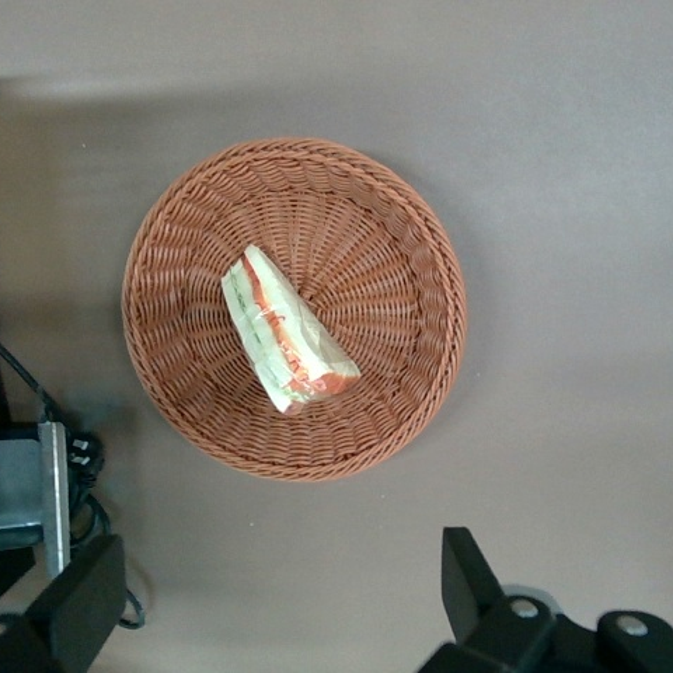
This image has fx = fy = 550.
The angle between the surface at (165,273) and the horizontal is 58 deg.
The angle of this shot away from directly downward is 14 deg.
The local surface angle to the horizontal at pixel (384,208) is 65 deg.
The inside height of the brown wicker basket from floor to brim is 42 mm.
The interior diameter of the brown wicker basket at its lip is 275 mm.
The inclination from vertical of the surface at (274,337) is 52 deg.
